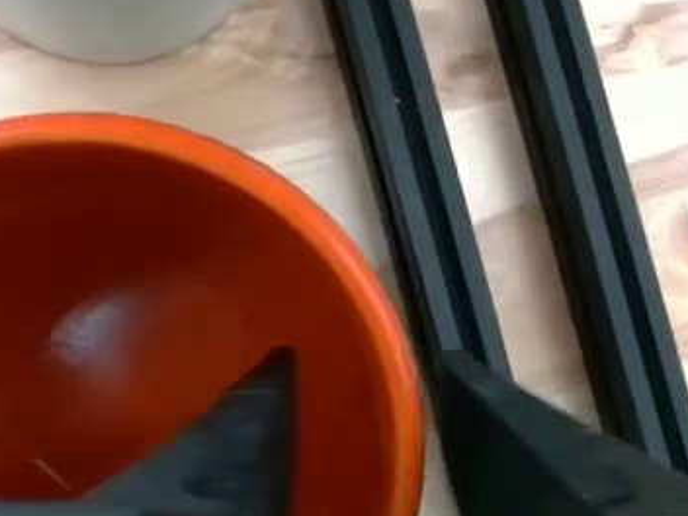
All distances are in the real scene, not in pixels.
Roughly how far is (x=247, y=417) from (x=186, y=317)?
0.226 feet

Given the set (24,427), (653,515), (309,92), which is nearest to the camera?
(653,515)

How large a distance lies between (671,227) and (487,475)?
0.482ft

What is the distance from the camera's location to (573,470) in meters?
0.066

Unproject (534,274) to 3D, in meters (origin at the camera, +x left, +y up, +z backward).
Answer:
(-0.056, -0.005, -0.191)

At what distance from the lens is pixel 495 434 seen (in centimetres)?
8.1

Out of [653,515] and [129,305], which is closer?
[653,515]

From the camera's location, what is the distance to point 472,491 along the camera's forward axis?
9.0 cm

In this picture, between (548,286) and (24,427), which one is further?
(548,286)

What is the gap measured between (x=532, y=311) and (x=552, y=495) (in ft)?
0.419

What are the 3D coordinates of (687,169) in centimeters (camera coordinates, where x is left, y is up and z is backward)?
(-10.7, 2.8, -20.3)

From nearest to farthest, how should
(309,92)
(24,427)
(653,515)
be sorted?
1. (653,515)
2. (24,427)
3. (309,92)

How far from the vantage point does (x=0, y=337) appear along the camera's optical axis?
12.5 centimetres

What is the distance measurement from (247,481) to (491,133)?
0.149 meters

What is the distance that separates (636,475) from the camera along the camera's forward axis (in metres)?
0.065

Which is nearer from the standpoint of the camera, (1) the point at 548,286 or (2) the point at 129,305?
(2) the point at 129,305

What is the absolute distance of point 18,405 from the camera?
0.132 m

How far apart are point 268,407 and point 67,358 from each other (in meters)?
0.076

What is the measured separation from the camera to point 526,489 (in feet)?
0.240

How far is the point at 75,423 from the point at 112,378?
0.041 ft

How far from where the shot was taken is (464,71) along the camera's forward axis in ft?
0.628

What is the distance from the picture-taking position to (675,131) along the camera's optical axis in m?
0.203

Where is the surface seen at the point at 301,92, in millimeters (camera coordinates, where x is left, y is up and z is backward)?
(13, 49, -188)
